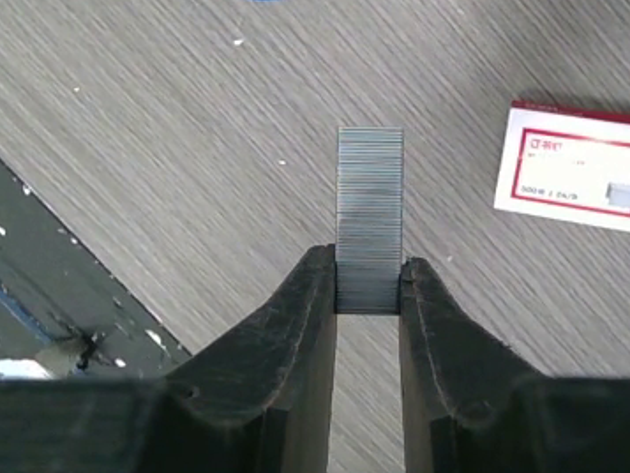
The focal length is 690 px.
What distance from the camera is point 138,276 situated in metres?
0.33

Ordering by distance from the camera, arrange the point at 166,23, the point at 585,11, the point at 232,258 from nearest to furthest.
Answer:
the point at 585,11 < the point at 166,23 < the point at 232,258

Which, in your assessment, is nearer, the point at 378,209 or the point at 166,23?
the point at 378,209

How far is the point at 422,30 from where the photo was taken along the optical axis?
0.23 metres

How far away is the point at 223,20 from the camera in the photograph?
0.847ft

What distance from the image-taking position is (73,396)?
3.5 centimetres

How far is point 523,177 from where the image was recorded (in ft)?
0.76

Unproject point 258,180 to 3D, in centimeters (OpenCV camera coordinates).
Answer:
(-2.3, -2.3, 28.4)

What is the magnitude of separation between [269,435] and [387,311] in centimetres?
8.2

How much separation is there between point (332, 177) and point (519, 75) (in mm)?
83

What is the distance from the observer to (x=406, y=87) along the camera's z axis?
0.809 feet

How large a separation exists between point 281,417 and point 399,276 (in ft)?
0.22

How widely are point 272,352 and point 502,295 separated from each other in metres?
0.20

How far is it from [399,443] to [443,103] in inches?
6.42

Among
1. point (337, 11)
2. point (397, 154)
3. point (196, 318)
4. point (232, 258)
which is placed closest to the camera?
point (397, 154)

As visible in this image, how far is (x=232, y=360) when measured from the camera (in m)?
0.09

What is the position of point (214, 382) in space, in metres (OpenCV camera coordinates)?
(-0.011, 0.016, 0.081)

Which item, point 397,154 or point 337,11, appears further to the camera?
point 337,11

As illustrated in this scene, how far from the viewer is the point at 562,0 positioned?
0.22m

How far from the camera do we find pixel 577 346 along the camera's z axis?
10.65 inches

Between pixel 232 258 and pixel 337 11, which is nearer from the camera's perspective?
pixel 337 11

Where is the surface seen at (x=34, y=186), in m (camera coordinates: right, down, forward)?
(-0.126, -0.023, 0.324)

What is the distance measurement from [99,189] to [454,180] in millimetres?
157
